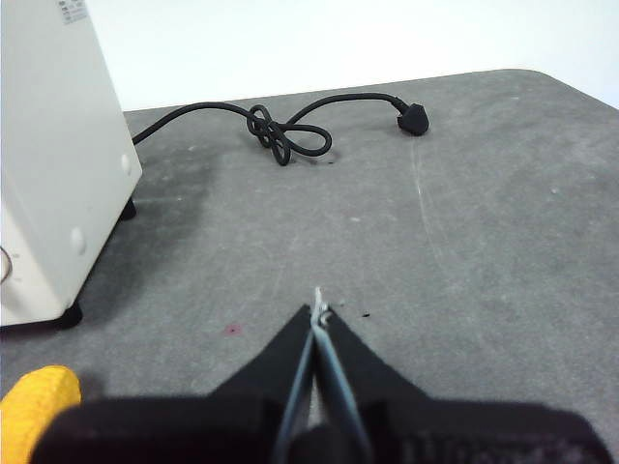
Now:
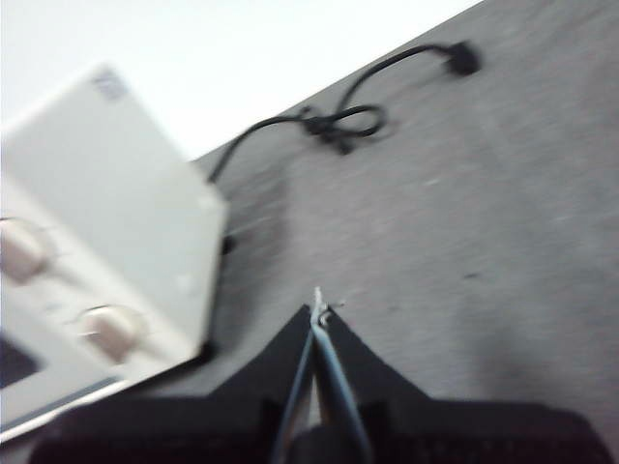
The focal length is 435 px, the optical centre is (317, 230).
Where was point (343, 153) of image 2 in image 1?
[281, 163]
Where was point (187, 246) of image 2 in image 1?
[89, 198]
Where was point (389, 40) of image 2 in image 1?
[353, 77]
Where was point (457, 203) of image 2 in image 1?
[372, 246]
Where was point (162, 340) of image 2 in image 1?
[27, 290]
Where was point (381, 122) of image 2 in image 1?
[325, 148]
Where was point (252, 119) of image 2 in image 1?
[199, 97]
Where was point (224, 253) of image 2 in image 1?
[121, 219]
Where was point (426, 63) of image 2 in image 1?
[380, 111]
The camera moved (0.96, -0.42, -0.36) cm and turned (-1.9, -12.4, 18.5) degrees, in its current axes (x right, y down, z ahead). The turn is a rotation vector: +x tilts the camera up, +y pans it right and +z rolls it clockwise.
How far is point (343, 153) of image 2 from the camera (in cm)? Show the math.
Same point in image 1: (281, 163)
Lens distortion: small
With the camera's turn undone = (281, 163) rotated by (1.9, 12.4, -18.5) degrees = (352, 148)
Parallax in x = 352 − 343 = 9 px, too small to triangulate
Depth by eye ≈ 50.4 cm
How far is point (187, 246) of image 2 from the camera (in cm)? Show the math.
Same point in image 1: (89, 198)
Lens distortion: small
With the camera's turn undone = (89, 198) rotated by (1.9, 12.4, -18.5) degrees = (196, 241)
Parallax in x = 196 − 187 = 9 px, too small to triangulate
Depth by eye ≈ 35.1 cm
